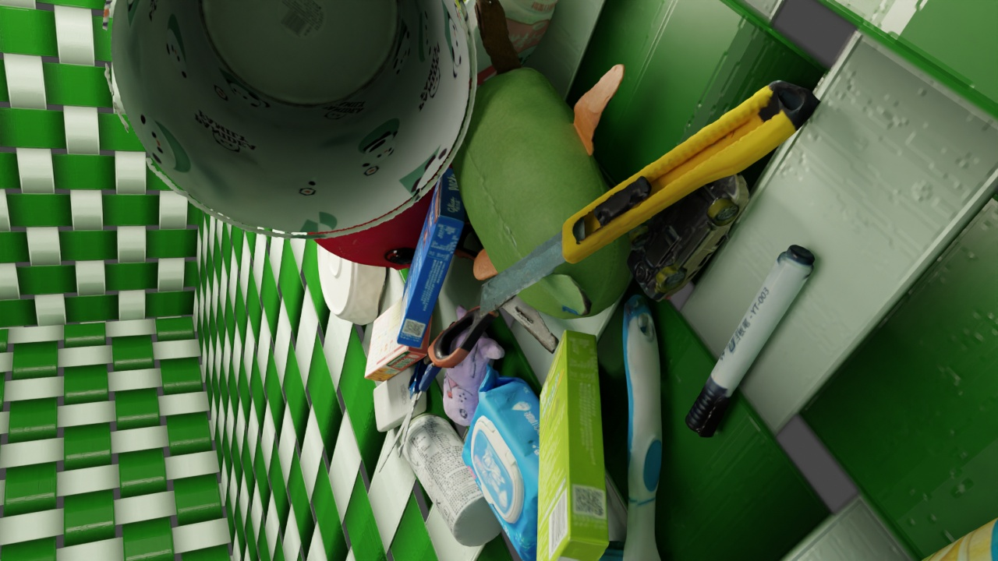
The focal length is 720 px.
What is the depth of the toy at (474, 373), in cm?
67.4
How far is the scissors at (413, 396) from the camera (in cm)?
73.8
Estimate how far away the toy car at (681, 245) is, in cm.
41.5
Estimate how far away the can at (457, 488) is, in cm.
70.4
